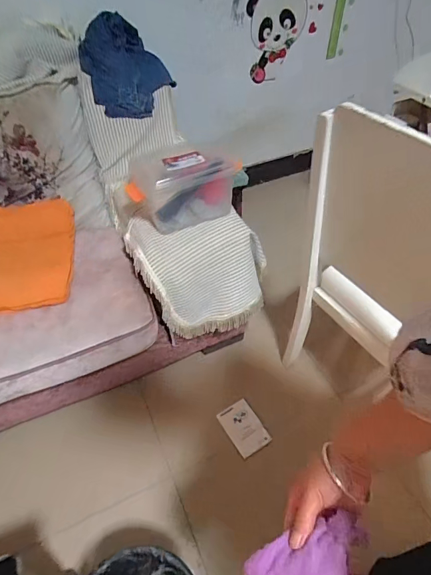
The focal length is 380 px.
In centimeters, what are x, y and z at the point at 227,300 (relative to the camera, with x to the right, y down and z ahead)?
(3.7, 3.8, 115.6)

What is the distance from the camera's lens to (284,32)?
1.73 m

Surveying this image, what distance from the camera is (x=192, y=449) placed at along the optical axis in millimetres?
1239

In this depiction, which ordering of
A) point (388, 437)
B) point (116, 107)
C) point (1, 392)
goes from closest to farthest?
1. point (1, 392)
2. point (388, 437)
3. point (116, 107)

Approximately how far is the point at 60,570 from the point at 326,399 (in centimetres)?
90.2

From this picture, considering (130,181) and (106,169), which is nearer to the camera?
(130,181)

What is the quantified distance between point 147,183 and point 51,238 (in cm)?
38.8

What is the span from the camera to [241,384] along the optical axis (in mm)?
1318

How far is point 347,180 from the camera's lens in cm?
82.9

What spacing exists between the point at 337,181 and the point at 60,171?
2.986 feet

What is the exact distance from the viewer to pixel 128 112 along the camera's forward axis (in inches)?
51.97

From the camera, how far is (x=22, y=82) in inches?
48.37

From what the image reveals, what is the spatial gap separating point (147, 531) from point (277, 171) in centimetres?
171.2

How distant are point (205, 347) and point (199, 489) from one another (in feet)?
1.46

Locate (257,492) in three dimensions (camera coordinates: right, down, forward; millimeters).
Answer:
(131, 645, 1207)

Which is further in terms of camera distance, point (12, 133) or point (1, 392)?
point (12, 133)

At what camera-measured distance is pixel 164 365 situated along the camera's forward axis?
1.33 m

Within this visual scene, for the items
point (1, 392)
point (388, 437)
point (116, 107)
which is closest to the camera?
point (1, 392)

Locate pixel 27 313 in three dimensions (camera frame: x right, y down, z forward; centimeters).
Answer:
(-49.4, 6.8, 101.0)

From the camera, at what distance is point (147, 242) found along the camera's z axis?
3.423ft

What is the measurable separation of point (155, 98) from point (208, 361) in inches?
36.48

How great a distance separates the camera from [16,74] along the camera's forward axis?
1211 millimetres

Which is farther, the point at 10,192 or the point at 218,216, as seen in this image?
the point at 10,192
